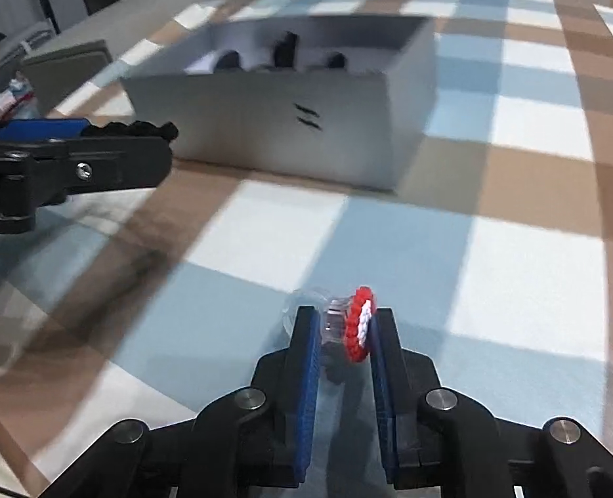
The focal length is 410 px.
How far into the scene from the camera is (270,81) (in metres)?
0.180

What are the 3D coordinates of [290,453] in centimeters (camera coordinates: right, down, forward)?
(-0.4, 3.9, 7.1)

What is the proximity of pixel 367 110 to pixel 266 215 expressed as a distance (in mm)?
74

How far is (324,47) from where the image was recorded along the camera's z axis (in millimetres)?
253

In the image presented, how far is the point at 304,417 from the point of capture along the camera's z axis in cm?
7.9

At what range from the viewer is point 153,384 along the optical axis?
15.2cm

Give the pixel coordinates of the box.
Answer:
[283,107]

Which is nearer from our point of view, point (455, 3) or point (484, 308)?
point (484, 308)

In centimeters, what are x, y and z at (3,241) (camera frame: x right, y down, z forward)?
(-23.7, 0.0, 25.0)

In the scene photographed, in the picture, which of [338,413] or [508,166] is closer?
[338,413]

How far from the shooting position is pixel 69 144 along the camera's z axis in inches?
4.23

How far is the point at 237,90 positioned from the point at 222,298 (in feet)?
0.337

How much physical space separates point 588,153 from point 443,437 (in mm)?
203

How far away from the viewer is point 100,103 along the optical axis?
39.0 centimetres

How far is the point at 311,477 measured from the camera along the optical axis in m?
0.118

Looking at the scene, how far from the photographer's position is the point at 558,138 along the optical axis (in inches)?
7.98

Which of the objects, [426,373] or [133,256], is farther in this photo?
[133,256]

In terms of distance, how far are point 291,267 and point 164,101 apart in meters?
0.130
